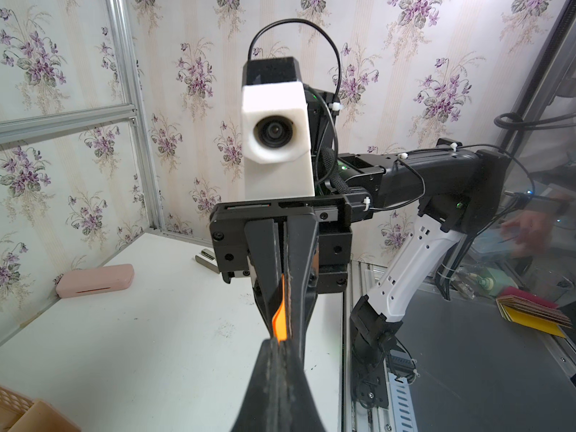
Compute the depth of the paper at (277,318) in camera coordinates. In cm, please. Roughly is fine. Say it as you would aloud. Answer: Eleven centimetres.
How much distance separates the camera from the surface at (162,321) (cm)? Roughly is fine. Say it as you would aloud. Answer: Fifty-eight centimetres.
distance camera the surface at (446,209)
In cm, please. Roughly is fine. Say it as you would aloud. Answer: Thirty-eight centimetres.
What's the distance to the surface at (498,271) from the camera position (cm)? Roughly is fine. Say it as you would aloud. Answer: Seventy-seven centimetres.
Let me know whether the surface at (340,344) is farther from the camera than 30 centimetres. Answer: Yes.
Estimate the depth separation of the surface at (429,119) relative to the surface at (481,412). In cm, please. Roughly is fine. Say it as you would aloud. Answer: Thirteen centimetres.
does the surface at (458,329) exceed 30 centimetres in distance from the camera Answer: Yes.
